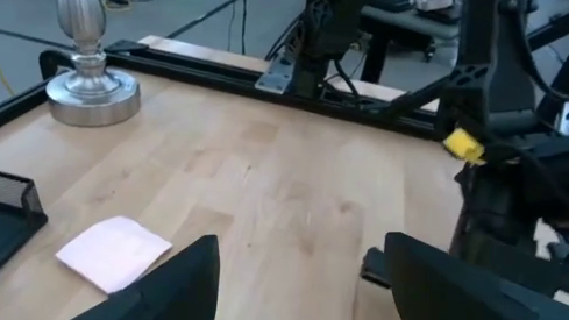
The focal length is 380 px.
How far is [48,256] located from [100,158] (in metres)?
0.157

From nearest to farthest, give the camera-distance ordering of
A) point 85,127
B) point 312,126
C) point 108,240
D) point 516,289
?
1. point 516,289
2. point 108,240
3. point 85,127
4. point 312,126

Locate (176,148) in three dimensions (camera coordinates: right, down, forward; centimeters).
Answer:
(-14.6, -1.5, 50.1)

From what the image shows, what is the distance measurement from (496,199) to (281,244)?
0.651 feet

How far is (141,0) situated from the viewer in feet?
12.633

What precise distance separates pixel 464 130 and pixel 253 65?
1.653 feet

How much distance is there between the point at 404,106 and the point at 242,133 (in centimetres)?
25.6

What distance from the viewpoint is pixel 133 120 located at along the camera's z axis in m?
0.541

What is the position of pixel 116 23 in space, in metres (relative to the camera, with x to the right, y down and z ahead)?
(-1.437, -1.164, 3.200)

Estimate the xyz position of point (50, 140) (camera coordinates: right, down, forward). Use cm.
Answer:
(-30.7, -2.6, 47.8)

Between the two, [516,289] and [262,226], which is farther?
[262,226]

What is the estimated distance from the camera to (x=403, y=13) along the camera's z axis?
978mm

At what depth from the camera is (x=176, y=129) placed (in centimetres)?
53.6

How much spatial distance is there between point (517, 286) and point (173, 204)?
1.250ft

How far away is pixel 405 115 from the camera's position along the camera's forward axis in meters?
0.625

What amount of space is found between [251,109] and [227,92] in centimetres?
6.8

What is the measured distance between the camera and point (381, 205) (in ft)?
1.515

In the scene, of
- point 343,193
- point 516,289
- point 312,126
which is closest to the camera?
point 516,289

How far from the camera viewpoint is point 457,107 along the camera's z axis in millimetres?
330

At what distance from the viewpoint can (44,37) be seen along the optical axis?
2.846m

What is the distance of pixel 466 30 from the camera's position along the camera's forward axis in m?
0.331

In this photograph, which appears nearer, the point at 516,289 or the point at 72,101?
the point at 516,289

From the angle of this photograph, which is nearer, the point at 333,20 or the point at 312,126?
the point at 333,20
